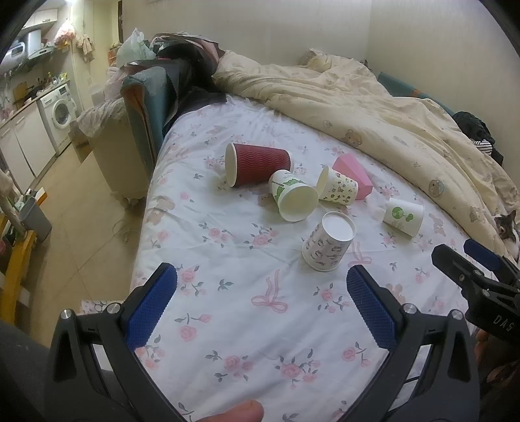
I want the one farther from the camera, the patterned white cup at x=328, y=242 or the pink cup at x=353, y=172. the pink cup
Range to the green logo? roughly 322 mm
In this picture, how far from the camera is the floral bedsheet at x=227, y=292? roughly 248 mm
